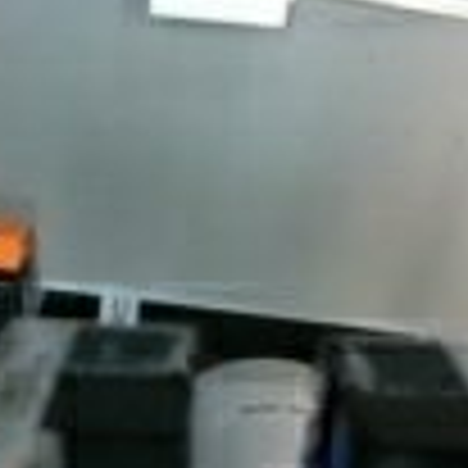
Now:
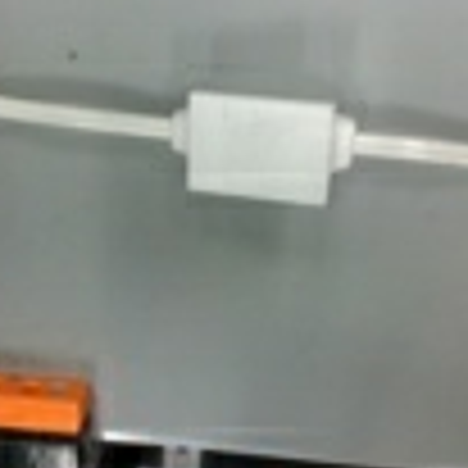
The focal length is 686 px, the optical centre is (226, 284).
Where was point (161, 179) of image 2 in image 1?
[111, 5]
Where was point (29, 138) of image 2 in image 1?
out of view
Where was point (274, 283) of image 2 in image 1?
[220, 127]
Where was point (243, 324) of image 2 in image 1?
[187, 169]
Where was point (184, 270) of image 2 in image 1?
[131, 107]
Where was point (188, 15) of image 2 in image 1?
out of view
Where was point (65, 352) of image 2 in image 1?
[6, 190]
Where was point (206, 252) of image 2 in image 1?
[154, 89]
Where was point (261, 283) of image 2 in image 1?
[207, 126]
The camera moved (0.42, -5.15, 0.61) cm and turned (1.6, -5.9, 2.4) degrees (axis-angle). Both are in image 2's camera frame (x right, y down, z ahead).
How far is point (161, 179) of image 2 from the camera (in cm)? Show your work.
In image 1: (111, 5)
Lens distortion: small
Corrected for the turn = (111, 5) rotated by (-1.6, 5.9, -2.4) degrees = (173, 34)
Shift in y = 34 - 179 = -145 px
Pixels from centre = 34 - 284 = -250 px
Depth = (focal length * move down - pixels from centre * move ahead) / shift = (686 * (-5.15) - (-250) * 0.61) / (-145) = (-3532.9 - (-152.5)) / (-145) = -3380.4 / (-145) = 23.3 cm
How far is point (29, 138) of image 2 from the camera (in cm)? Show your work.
In image 1: out of view, so can't triangulate
Estimated depth: about 23.7 cm
